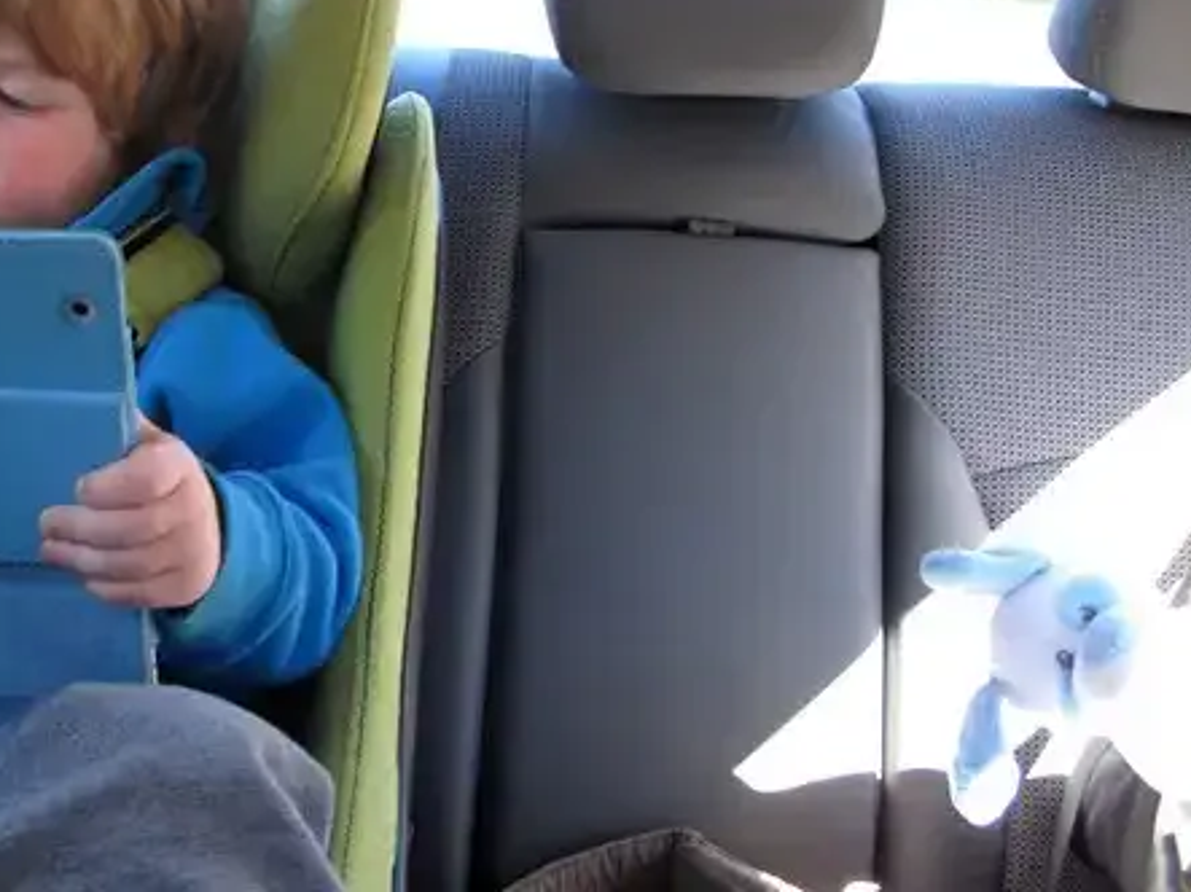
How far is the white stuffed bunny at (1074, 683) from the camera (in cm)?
137.5
